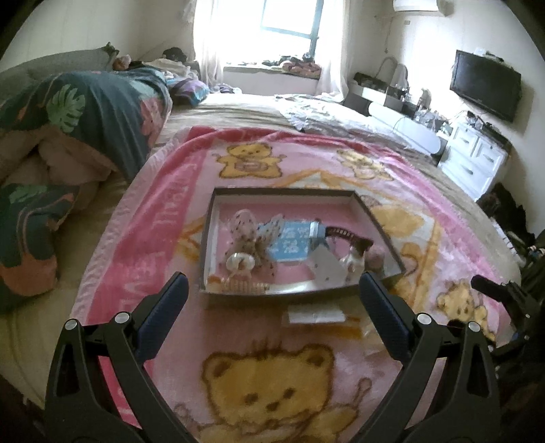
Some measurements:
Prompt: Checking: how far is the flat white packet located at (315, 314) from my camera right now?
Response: 0.230 m

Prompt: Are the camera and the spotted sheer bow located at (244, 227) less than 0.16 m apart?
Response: no

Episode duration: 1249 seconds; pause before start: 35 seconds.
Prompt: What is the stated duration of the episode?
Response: 1249 seconds.

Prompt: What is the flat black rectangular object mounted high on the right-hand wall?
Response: A television or screen.

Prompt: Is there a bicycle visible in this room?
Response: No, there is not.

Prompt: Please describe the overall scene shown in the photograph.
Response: The photograph shows a bedroom with a bed covered by a colourful patterned blanket, on which a shallow box holds assorted small items. Bundled bedding lies to the left, and a bright window with pale curtains is at the back. Dark gripper parts extend into the view from the lower edge.

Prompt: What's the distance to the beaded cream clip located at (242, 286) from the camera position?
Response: 0.259 m

